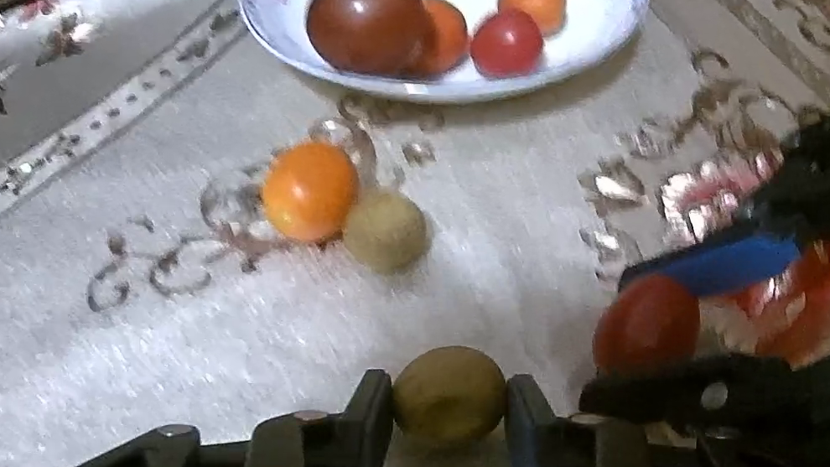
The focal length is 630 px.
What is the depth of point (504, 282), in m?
0.201
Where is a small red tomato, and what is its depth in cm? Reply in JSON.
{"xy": [508, 41], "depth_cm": 22.8}
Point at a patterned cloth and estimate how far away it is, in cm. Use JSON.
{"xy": [25, 296], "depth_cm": 19.0}
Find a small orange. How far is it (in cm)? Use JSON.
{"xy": [530, 1], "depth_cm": 24.7}
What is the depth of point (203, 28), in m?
0.281
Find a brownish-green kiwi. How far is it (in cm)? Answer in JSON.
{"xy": [449, 394], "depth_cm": 13.8}
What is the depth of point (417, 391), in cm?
14.0
